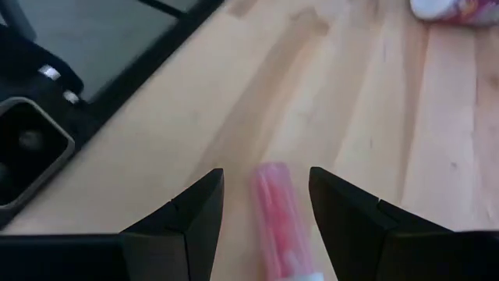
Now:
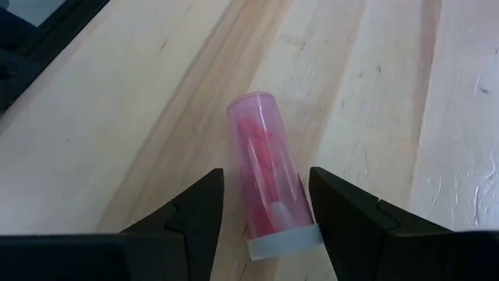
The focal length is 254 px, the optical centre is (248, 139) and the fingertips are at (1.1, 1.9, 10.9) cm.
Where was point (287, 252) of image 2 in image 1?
out of view
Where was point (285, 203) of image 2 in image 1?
[294, 251]
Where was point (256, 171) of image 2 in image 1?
[271, 226]
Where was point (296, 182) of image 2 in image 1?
[304, 238]
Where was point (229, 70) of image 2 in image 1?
[250, 137]
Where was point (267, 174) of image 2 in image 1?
[282, 228]
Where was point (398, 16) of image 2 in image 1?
[386, 98]
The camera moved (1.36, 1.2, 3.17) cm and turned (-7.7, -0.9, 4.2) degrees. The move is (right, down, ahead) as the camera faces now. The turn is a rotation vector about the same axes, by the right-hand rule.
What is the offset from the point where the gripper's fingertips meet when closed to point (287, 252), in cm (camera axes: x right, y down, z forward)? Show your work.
Match in image 1: out of view, so can't triangulate
Depth ≈ 9.2 cm
Right of the camera = (x - centre x) × depth / focal length = (287 - 248) × 9.2 / 254 = 1.4 cm
Down from the camera = (y - centre y) × depth / focal length = (252 - 139) × 9.2 / 254 = 4.1 cm
Offset = (right, down, depth) - fingertips = (1.4, 4.1, 9.2) - (1.1, 1.9, 10.9) = (0.3, 2.2, -1.7) cm
Between the fingers? maybe
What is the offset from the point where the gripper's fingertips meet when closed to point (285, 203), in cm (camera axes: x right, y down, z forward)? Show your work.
Match in image 1: (294, 251)
Lens distortion: small
With the camera's turn undone = (294, 251) rotated by (7.7, 0.9, -4.2) degrees = (302, 209)
Parallax in x = 302 - 285 = 17 px
Pixels from centre = 302 - 248 = 54 px
Depth = (focal length × move right - pixels from centre × move ahead) / parallax = (254 × 1.36 - 54 × 3.17) / 17 = (345.44 - 171.18) / 17 = 174.26 / 17 = 10.3 cm
Right of the camera = (x - centre x) × depth / focal length = (285 - 248) × 10.3 / 254 = 1.5 cm
Down from the camera = (y - centre y) × depth / focal length = (203 - 139) × 10.3 / 254 = 2.6 cm
Offset = (right, down, depth) - fingertips = (1.5, 2.6, 10.3) - (1.1, 1.9, 10.9) = (0.4, 0.7, -0.6) cm
Between the fingers? yes
